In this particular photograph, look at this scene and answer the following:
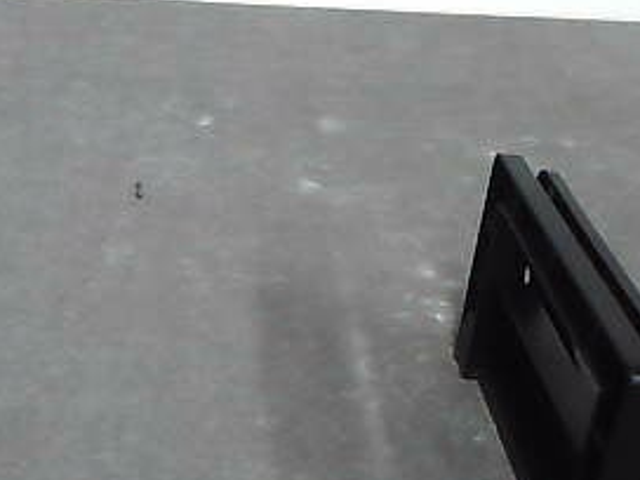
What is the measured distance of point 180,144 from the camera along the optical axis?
52.0cm

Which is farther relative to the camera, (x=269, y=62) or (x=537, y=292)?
(x=269, y=62)

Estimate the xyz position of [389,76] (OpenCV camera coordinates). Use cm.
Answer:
(4.0, -9.5, 62.9)

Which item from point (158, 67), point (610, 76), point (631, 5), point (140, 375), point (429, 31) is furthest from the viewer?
point (631, 5)

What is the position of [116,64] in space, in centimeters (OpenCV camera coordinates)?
(-11.6, -10.0, 60.8)

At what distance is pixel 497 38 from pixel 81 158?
0.32 meters

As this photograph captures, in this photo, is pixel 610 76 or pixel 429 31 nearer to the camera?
pixel 610 76

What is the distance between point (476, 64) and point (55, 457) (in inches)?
16.64

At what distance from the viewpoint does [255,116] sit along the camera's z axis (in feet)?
1.83

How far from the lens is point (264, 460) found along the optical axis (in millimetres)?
320

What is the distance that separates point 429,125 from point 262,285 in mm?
193

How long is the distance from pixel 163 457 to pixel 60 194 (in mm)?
182

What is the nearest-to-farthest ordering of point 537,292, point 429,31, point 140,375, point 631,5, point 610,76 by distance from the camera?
point 537,292 → point 140,375 → point 610,76 → point 429,31 → point 631,5

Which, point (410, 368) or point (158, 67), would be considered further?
point (158, 67)

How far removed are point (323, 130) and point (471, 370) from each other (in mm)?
213

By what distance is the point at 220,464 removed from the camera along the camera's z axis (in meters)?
0.32

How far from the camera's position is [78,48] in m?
0.63

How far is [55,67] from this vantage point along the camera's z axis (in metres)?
0.60

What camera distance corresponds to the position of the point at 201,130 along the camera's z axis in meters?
0.54

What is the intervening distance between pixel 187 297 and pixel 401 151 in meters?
0.18

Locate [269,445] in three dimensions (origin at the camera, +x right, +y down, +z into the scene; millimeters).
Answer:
(-16, 64, 327)

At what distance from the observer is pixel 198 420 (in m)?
0.34

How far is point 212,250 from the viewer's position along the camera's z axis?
431 millimetres
